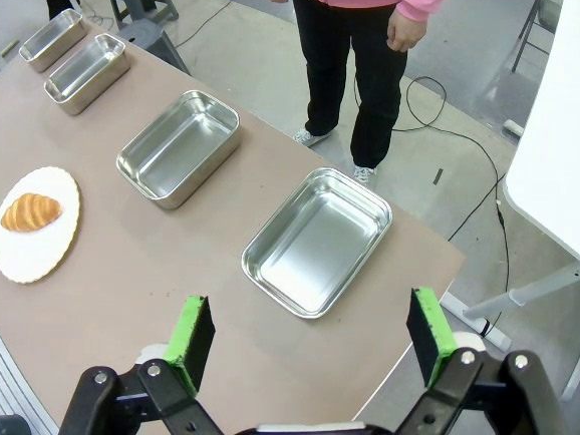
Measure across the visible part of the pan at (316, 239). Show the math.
Physical span ≈ 13.0 cm
Opposite edges: (277, 209), (358, 272)
Span in pixels = √((358 - 277)² + (272 - 209)²) = 103 px
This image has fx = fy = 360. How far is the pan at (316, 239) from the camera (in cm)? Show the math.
Distance = focal length × physical span / span in pixels = 360 × 13.0 / 103 = 45.4 cm
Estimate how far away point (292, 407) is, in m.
0.407
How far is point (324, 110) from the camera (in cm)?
144.5
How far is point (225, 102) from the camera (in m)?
0.613
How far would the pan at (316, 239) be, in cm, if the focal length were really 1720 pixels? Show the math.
Distance = focal length × physical span / span in pixels = 1720 × 13.0 / 103 = 217.1 cm
